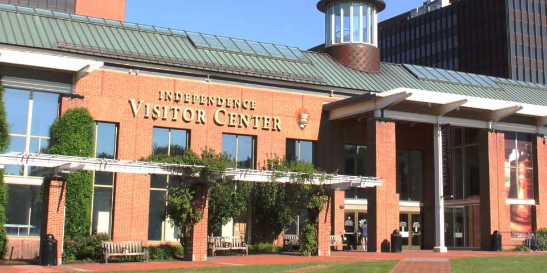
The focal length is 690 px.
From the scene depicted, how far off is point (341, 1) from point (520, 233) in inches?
670

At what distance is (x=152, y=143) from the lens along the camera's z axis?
31.6 m

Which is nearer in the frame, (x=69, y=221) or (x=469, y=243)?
(x=69, y=221)

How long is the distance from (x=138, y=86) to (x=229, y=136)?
5.07 meters

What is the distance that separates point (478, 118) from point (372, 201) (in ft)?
28.6

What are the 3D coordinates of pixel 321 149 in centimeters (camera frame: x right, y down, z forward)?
(247, 69, 3541)

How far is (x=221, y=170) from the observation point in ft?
84.1

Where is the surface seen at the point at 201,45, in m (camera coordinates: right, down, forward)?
(-3.68, -4.68, 35.50)

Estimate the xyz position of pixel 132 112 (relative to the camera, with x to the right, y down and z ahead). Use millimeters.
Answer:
(-6366, -1067, 31125)

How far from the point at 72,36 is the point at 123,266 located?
13713 mm

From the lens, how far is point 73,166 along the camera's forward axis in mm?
23000

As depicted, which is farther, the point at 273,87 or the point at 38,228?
the point at 273,87

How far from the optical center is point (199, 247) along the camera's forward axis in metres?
25.6

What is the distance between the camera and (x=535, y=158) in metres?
39.3

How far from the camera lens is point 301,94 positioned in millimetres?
35469

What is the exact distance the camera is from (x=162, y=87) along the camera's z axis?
31953mm

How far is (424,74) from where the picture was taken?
4266cm

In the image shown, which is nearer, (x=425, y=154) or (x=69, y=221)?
(x=69, y=221)

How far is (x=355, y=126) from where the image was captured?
36.6 metres

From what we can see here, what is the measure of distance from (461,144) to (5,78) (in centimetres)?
2501

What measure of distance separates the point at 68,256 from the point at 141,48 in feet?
38.5
